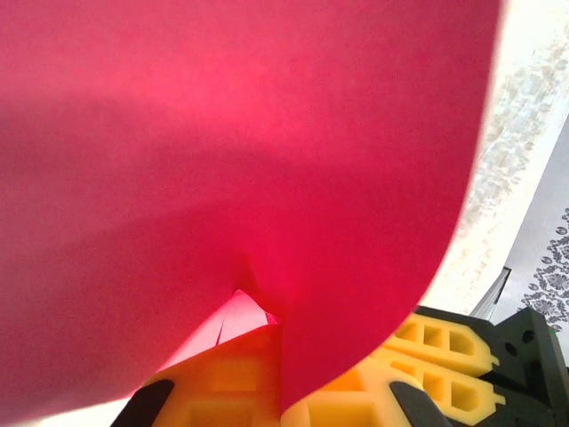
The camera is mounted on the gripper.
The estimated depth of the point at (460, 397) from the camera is 12 centimetres.
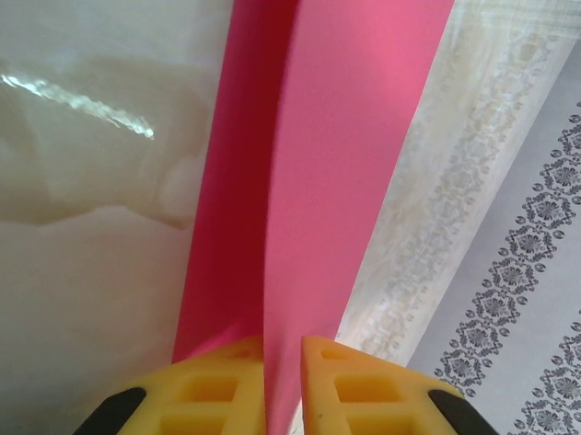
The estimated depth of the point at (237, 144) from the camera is 7 centimetres.
